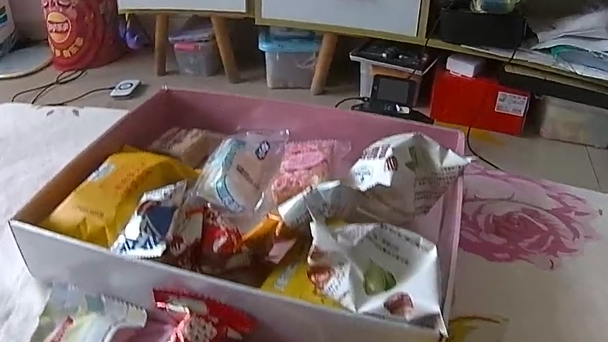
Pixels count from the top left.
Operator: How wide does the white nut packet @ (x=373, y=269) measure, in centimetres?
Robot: 4.1 centimetres
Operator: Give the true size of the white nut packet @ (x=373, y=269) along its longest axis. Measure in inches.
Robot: 2.4 inches
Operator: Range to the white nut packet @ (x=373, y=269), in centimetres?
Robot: 22.2 centimetres
